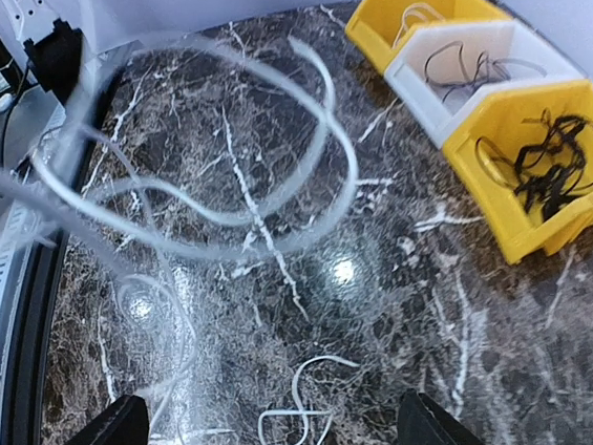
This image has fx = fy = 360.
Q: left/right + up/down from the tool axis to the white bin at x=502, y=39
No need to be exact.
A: 26 cm right, then 15 cm up
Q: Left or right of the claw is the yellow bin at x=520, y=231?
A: right
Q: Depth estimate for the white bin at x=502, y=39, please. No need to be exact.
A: 31 cm
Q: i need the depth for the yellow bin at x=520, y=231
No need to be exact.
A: 21 cm
